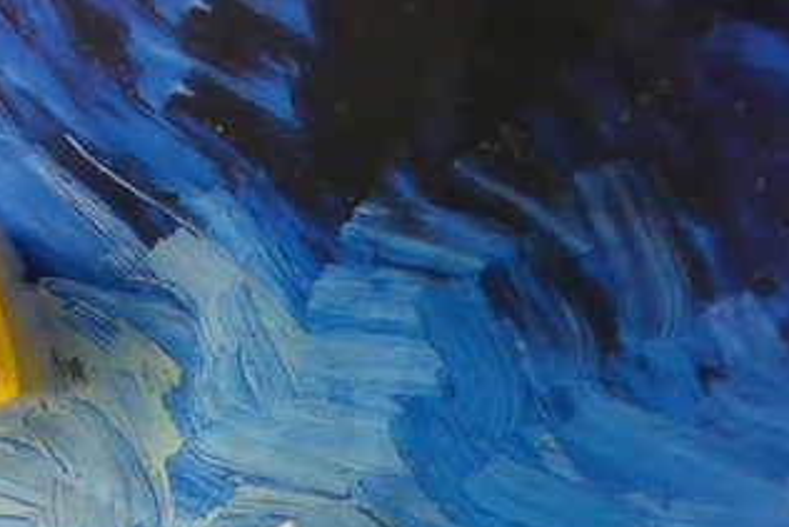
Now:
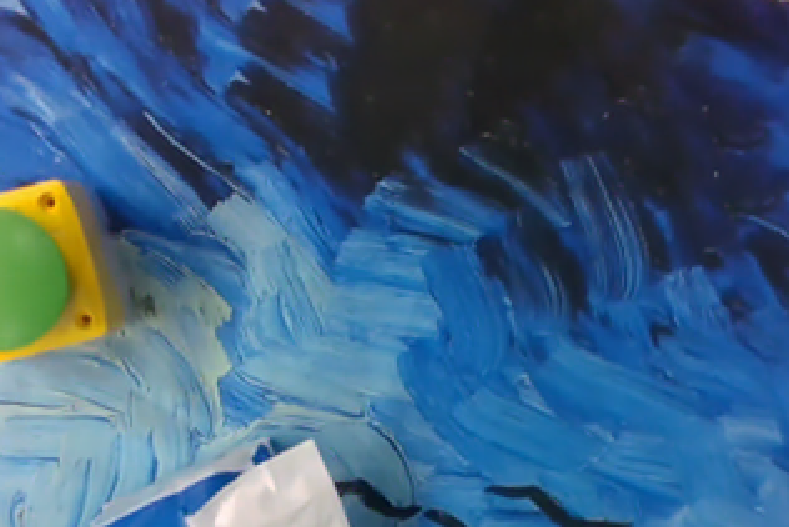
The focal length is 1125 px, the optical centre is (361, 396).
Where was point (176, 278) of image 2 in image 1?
[110, 335]
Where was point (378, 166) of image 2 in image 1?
[355, 187]
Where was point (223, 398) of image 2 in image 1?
[173, 483]
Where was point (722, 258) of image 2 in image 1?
[777, 282]
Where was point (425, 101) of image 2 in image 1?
[408, 109]
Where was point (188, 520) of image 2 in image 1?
out of view
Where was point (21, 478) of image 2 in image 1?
out of view
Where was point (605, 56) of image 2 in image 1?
[619, 49]
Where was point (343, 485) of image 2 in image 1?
out of view
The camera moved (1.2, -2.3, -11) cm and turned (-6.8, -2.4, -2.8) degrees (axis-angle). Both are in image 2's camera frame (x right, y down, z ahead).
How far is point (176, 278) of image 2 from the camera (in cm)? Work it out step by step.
Same point in image 1: (110, 335)
Lens distortion: small
With the camera's turn undone = (110, 335) rotated by (6.8, 2.4, 2.8) degrees = (162, 190)
Parallax in y = 190 − 278 = -88 px
Pixels from centre = 190 − 396 = -206 px
Depth = (focal length × move down − pixels from centre × move ahead) / parallax = (1125 × (-2.3) − (-206) × (-11)) / (-88) = (-2587.5 − 2266) / (-88) = -4853.5 / (-88) = 55.2 cm
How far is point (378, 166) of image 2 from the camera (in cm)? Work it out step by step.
Same point in image 1: (355, 187)
Lens distortion: small
With the camera's turn undone = (355, 187) rotated by (6.8, 2.4, 2.8) degrees = (417, 46)
Parallax in y = 46 − 166 = -120 px
Pixels from centre = 46 − 396 = -350 px
Depth = (focal length × move down − pixels from centre × move ahead) / parallax = (1125 × (-2.3) − (-350) × (-11)) / (-120) = (-2587.5 − 3850) / (-120) = -6437.5 / (-120) = 53.6 cm
